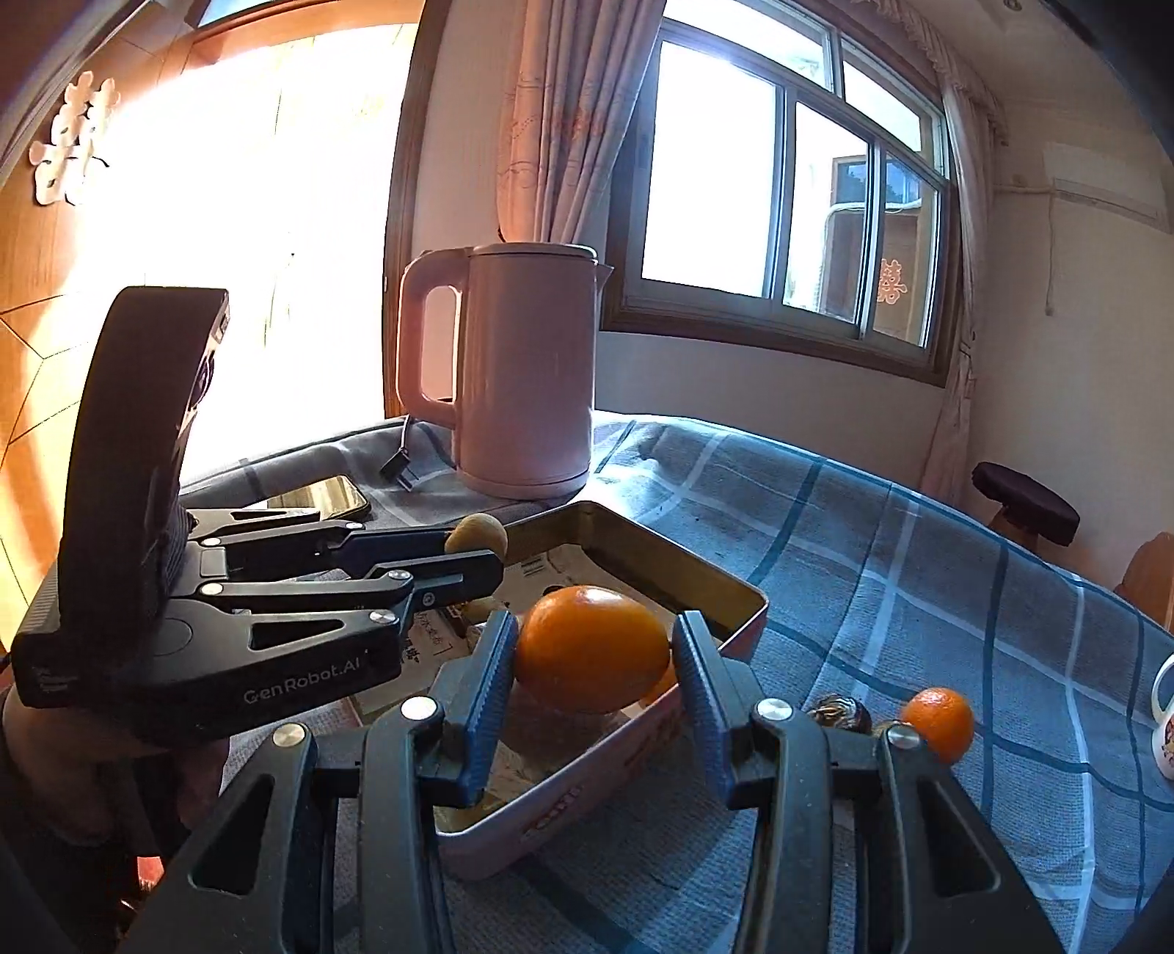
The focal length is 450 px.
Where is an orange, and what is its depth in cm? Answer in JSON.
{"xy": [593, 650], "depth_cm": 10.2}
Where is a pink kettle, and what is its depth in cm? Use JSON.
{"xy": [527, 299], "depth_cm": 34.6}
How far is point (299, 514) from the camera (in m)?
0.162
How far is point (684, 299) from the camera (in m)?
1.198
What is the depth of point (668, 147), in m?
0.989
